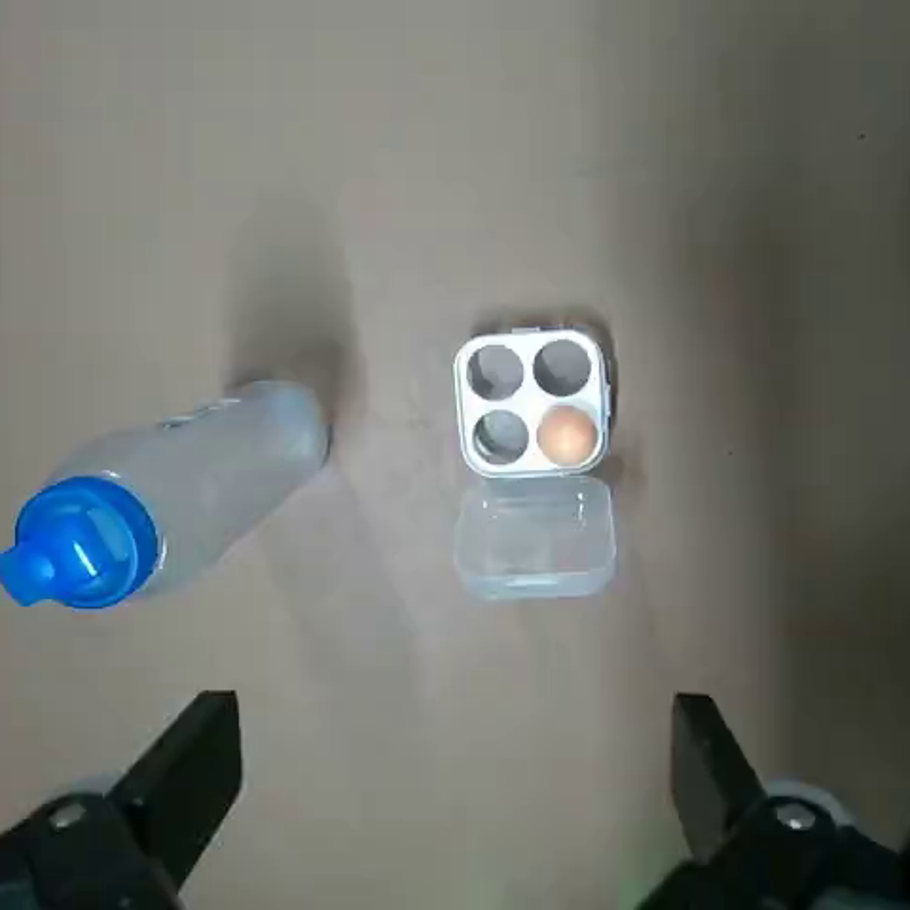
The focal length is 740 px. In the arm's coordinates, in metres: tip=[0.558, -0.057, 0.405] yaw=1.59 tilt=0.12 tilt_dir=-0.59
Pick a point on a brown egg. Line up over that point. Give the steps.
Brown egg: at (565, 431)
Going straight down, the gripper lands at: (534, 417)
Offset right in the picture ≈ 0.022 m
Offset up in the picture ≈ -0.006 m
Picture right, in the arm's axes = (cos(yaw), sin(yaw)) = (cos(1.59), sin(1.59)) = (-0.019, 1.000)
Picture up, in the arm's axes = (-sin(yaw), cos(yaw)) = (-1.000, -0.019)
Move = offset right * picture right + offset up * picture up = 0.022 * (-0.019, 1.000) + (-0.006) * (-1.000, -0.019) = (0.006, 0.022) m
Target = tip + move = (0.558, -0.057) + (0.006, 0.022) = (0.564, -0.035) m
Distance to move = sqrt(0.006^2 + 0.022^2) = 0.023 m
Lined up before moving (within 0.02 m)? 0.023 >= 0.02, so no
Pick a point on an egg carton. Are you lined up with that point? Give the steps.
Egg carton: at (516, 374)
Going straight down, the gripper lands at: (534, 417)
Offset right in the picture ≈ -0.013 m
Offset up in the picture ≈ 0.029 m
Picture right, in the arm's axes = (cos(yaw), sin(yaw)) = (cos(1.59), sin(1.59)) = (-0.019, 1.000)
Picture up, in the arm's axes = (-sin(yaw), cos(yaw)) = (-1.000, -0.019)
Move = offset right * picture right + offset up * picture up = -0.013 * (-0.019, 1.000) + 0.029 * (-1.000, -0.019) = (-0.029, -0.014) m
Target = tip + move = (0.558, -0.057) + (-0.029, -0.014) = (0.529, -0.071) m
Distance to move = sqrt((-0.029)^2 + (-0.014)^2) = 0.032 m
Lined up (within 0.02 m)? 0.032 >= 0.02, so no
